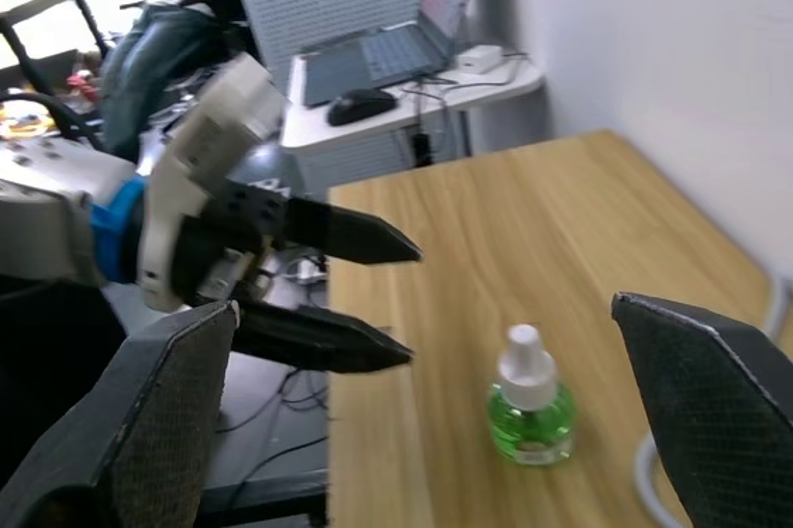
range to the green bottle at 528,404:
27.6 centimeters
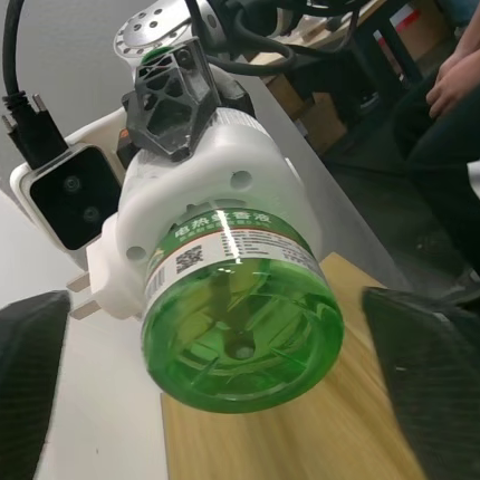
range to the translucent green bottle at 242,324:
10.2 centimeters
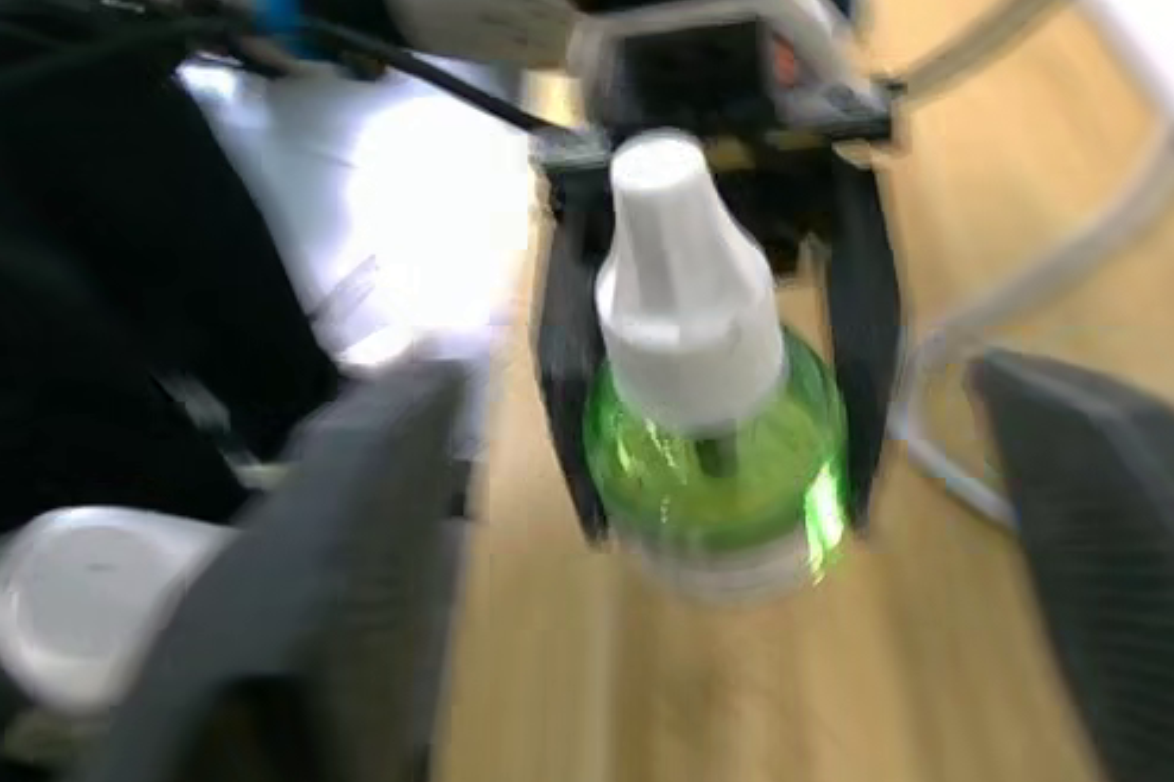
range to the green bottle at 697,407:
12.4 centimeters
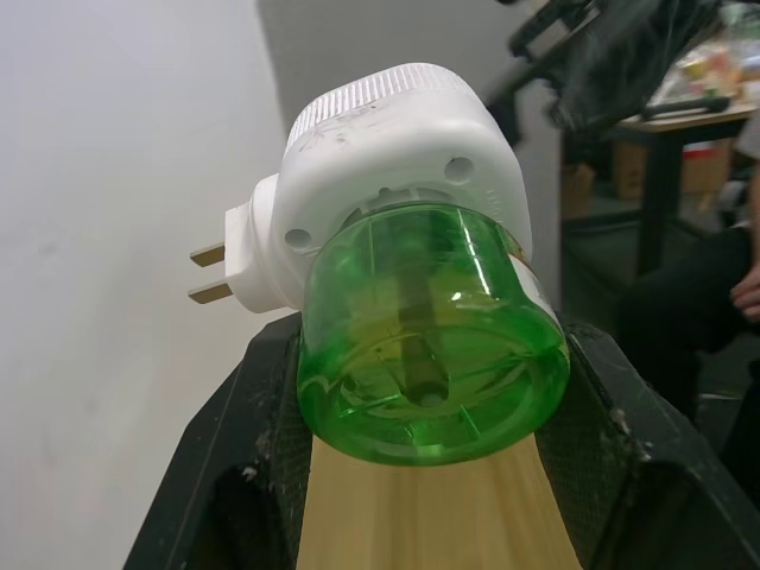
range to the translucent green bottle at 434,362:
6.6 centimeters
